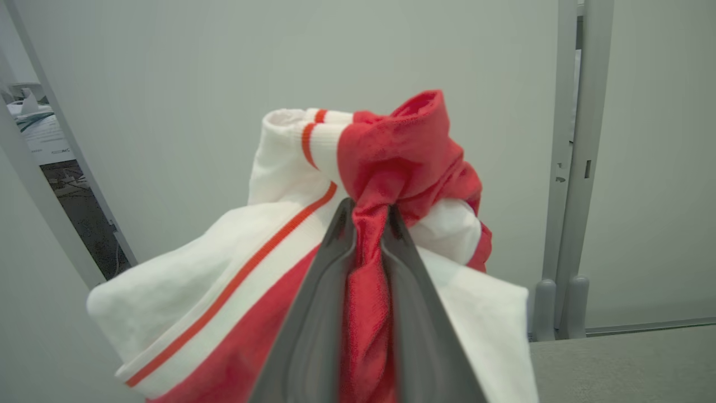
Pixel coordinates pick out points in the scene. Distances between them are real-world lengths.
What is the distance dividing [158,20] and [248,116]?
234 millimetres

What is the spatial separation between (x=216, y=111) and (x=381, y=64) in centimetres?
33.3

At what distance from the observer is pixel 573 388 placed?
0.28 m

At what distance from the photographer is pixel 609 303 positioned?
1.884 ft

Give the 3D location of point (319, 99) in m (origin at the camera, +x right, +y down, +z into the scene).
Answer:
(-0.072, -0.172, 0.504)

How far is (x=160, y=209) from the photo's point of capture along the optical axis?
2.107 ft

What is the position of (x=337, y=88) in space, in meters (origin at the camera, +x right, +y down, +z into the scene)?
(-0.038, -0.189, 0.493)

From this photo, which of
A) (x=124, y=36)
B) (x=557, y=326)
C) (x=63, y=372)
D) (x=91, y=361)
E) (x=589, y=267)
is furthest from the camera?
(x=557, y=326)

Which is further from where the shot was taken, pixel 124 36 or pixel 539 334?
pixel 539 334

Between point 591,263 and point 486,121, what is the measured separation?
1.248ft

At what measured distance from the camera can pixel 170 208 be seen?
2.090 feet

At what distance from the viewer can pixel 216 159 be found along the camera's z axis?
1.883 ft

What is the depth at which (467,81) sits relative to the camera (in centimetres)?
46.0

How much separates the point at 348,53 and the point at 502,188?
0.38 metres

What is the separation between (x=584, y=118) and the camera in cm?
45.4

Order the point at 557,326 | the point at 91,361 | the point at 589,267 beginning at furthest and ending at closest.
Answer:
the point at 557,326 > the point at 589,267 > the point at 91,361

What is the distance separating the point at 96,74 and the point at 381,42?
0.58 metres

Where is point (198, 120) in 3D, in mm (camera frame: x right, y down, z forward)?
(-323, -147, 548)

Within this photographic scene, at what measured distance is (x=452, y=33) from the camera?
0.44 m

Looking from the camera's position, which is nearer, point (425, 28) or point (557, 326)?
point (425, 28)

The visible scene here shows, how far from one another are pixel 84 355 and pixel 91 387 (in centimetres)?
5.7

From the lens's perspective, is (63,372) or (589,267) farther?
(589,267)

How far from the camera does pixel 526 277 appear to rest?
0.58 meters
